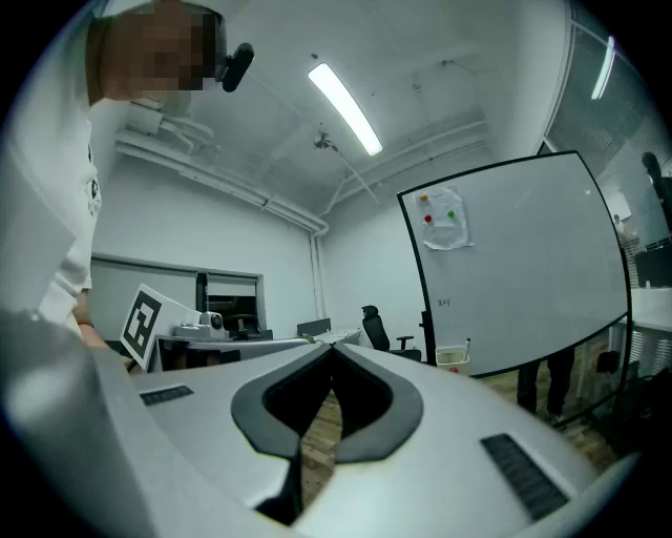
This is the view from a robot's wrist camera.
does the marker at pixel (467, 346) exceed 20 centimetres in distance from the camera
Yes
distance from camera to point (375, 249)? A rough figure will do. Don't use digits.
Two hundred seventy-nine centimetres
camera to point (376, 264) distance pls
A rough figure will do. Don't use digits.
Two hundred seventy-four centimetres
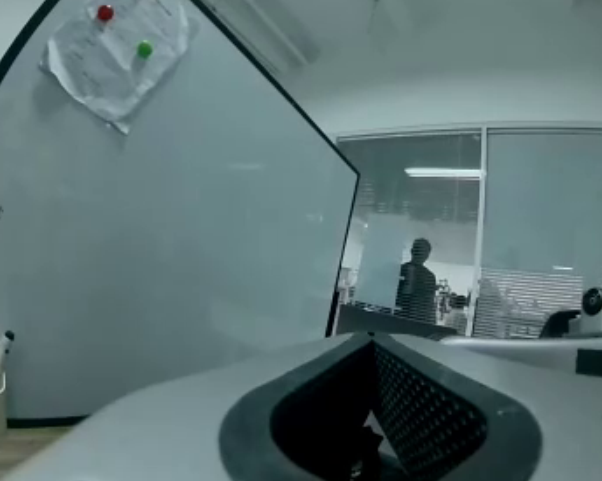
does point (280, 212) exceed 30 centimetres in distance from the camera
Yes
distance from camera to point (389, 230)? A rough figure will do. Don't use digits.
One hundred eighty-three centimetres
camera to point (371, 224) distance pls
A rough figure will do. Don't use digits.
One hundred ninety-two centimetres
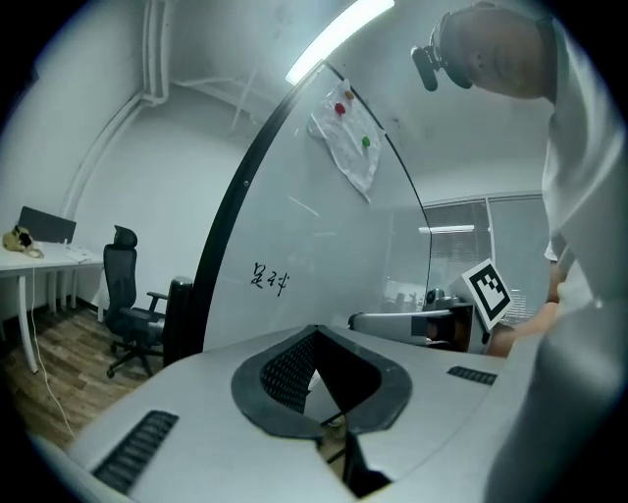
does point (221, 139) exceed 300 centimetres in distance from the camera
No
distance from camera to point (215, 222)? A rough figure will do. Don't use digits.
Thirteen centimetres
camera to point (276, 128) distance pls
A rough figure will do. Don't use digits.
Sixteen centimetres
